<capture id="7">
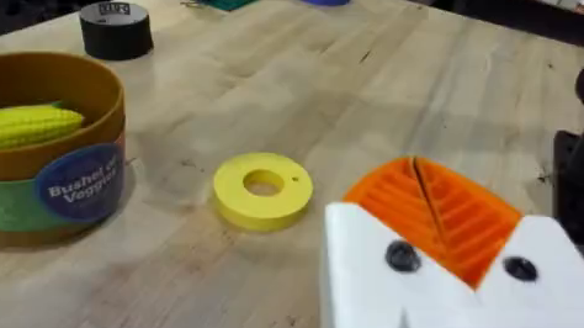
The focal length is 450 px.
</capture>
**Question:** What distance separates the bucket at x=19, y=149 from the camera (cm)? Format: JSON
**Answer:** {"answer_cm": 27.6}

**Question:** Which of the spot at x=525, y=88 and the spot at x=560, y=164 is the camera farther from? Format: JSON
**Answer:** {"answer": "spot at x=525, y=88"}

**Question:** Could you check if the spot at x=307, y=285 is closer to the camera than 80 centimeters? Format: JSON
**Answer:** {"answer": true}

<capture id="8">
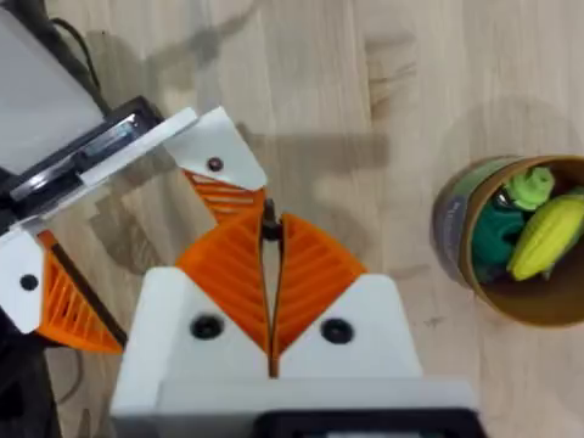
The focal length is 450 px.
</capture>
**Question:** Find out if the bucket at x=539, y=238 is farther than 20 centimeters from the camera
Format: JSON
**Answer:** {"answer": true}

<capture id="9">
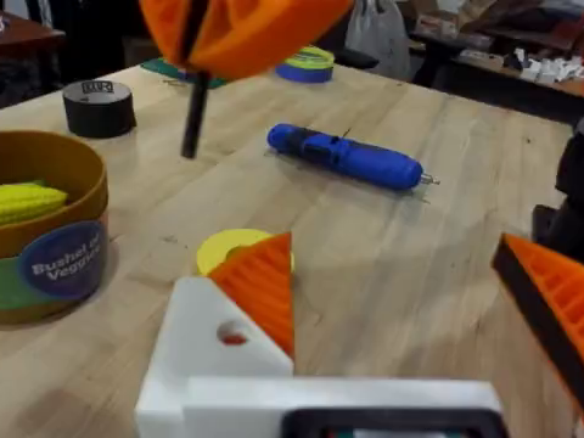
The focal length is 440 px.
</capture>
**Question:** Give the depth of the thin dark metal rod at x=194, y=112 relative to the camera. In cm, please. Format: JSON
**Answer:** {"answer_cm": 12.3}

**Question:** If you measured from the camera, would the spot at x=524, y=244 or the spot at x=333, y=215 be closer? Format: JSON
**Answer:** {"answer": "spot at x=524, y=244"}

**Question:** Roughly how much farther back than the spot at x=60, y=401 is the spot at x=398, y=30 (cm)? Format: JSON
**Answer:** {"answer_cm": 129.5}

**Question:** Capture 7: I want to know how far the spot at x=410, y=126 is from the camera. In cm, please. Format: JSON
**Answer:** {"answer_cm": 53.8}

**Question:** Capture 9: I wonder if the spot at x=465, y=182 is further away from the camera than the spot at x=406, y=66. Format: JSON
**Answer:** {"answer": false}

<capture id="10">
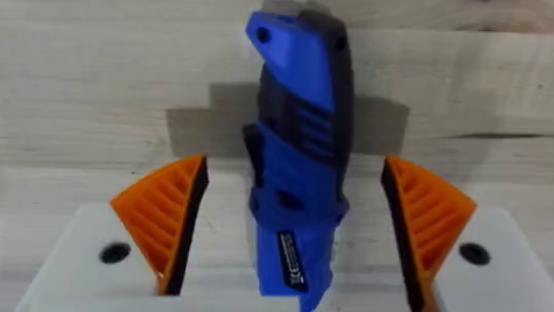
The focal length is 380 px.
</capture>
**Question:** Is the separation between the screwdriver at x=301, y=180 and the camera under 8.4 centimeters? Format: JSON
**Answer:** {"answer": false}

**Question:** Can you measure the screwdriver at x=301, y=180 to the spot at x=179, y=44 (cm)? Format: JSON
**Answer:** {"answer_cm": 9.8}

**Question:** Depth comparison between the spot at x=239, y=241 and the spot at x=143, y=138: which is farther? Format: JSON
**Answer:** {"answer": "spot at x=239, y=241"}

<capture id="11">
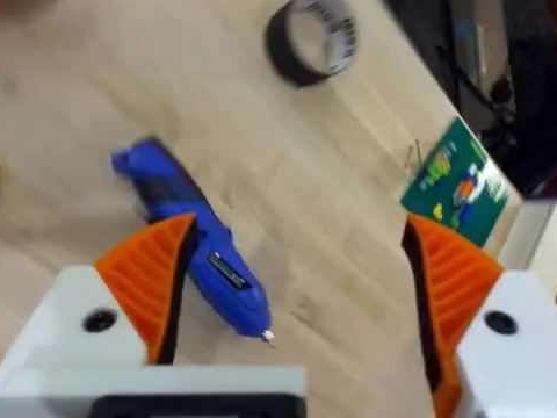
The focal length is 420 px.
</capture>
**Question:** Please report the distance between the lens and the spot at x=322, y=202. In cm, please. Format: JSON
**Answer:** {"answer_cm": 48.2}

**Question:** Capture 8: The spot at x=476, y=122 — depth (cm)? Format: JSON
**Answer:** {"answer_cm": 43.7}

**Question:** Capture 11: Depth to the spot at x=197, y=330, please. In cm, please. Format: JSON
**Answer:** {"answer_cm": 41.3}

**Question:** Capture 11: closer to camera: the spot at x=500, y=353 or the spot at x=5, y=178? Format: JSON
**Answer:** {"answer": "spot at x=500, y=353"}

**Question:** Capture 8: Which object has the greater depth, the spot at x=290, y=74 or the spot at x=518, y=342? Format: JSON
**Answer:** {"answer": "spot at x=518, y=342"}

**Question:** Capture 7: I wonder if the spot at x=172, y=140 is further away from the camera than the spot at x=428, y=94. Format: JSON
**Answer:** {"answer": false}

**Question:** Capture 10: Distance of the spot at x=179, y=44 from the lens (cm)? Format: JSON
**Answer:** {"answer_cm": 20.4}

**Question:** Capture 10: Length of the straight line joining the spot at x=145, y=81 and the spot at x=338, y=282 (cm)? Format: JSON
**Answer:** {"answer_cm": 20.5}

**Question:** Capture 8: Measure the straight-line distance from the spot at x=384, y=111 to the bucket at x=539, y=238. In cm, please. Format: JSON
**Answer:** {"answer_cm": 17.2}

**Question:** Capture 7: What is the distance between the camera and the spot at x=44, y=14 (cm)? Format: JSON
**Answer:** {"answer_cm": 284.0}

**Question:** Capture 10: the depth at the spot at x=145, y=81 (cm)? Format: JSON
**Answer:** {"answer_cm": 21.5}

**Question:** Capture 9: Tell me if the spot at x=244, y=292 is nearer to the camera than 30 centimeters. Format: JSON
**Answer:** {"answer": true}

